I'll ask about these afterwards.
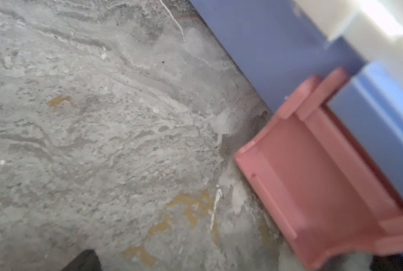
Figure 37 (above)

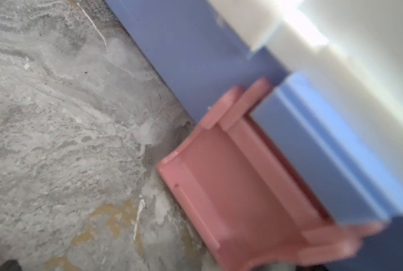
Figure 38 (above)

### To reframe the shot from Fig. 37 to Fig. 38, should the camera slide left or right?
right

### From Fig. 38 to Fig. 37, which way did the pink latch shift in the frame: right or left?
right

